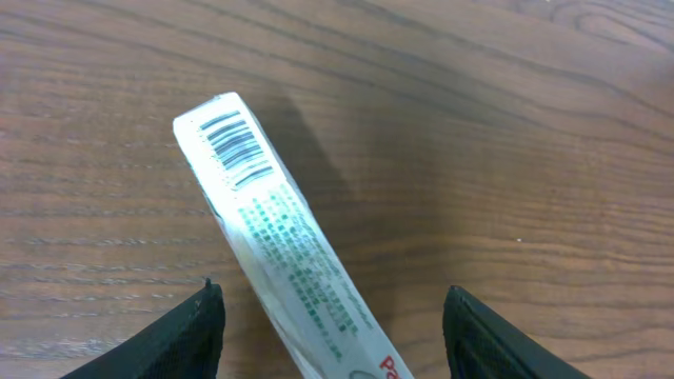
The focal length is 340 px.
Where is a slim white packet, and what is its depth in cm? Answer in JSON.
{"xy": [335, 340], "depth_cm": 9.7}
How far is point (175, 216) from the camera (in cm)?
14.5
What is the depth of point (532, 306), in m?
0.170
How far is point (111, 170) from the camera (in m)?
0.145
